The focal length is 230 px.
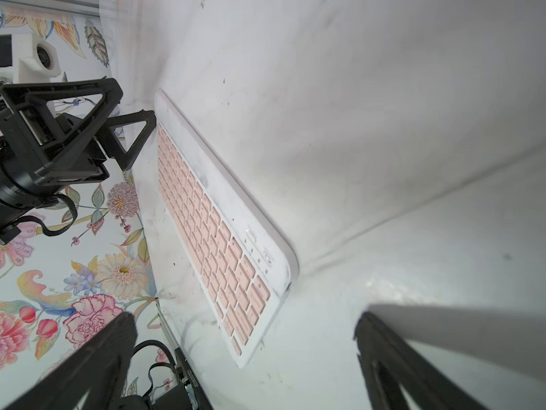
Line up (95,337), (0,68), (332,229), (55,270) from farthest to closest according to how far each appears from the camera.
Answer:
(55,270), (0,68), (332,229), (95,337)

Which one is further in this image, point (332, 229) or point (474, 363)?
point (332, 229)

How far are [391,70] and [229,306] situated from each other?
0.678ft

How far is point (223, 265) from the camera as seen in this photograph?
0.682ft

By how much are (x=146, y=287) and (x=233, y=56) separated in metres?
0.685

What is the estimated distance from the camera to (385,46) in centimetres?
7.4

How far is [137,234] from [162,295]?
0.195 meters

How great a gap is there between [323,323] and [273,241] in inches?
1.86

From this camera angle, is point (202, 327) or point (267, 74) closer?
point (267, 74)

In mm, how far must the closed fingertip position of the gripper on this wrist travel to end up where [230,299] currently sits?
126

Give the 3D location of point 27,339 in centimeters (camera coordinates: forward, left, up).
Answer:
(47.6, 57.4, -29.5)

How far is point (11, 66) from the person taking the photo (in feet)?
0.581

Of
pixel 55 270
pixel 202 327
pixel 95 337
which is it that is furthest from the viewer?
pixel 55 270

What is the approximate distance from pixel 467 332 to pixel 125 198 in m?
0.691

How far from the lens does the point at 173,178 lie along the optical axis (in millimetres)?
267

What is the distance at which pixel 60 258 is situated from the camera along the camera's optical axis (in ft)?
1.657

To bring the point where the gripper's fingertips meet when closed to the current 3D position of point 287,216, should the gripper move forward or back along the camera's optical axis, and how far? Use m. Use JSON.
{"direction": "forward", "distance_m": 0.030}

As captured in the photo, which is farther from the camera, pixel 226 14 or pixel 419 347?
pixel 226 14

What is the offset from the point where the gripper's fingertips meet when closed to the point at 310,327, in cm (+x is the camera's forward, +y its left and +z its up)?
(3.8, -3.2, -1.6)

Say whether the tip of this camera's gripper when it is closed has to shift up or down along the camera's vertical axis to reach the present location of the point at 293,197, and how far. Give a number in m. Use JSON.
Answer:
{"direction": "up", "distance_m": 0.051}

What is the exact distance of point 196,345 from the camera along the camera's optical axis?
0.355 meters

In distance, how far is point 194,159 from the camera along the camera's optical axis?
20.1cm

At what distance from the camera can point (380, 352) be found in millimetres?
88

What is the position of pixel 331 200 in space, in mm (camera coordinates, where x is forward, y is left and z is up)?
(103, -24, 2)

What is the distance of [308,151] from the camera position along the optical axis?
10.4cm

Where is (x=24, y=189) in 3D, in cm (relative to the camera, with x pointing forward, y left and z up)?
(18.5, 23.1, 1.3)

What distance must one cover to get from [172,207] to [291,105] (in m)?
0.248
